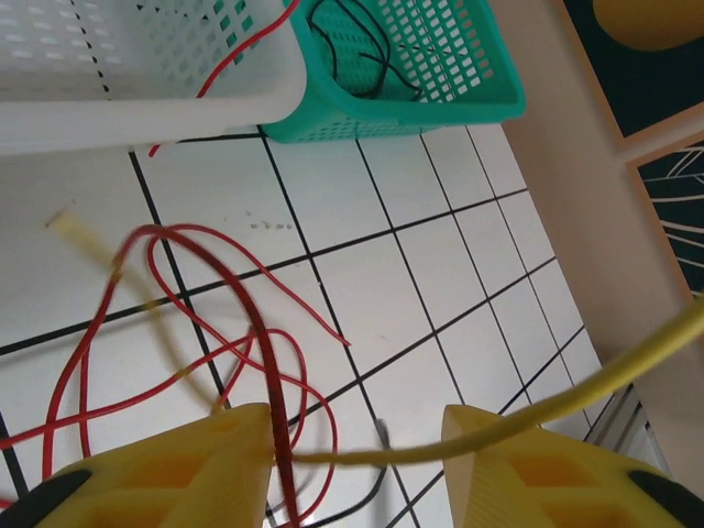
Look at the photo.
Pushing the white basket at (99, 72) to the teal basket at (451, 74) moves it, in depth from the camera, farther
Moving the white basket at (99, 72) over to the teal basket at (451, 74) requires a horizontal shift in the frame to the right.
